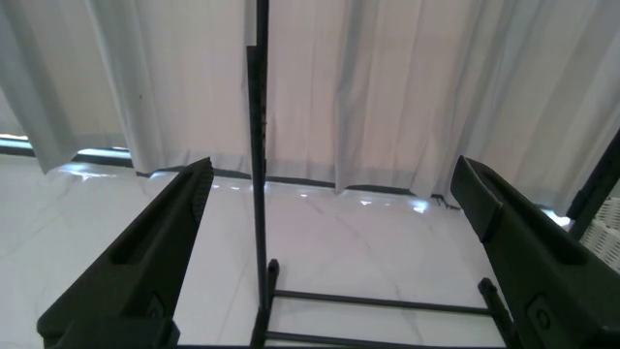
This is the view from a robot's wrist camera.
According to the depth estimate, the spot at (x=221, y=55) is 1.28 m from the camera.
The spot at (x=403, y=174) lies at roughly 1.52 m from the camera.
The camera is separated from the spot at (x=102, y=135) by 1.52 m.
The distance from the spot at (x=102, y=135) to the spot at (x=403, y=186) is 1.50 m.
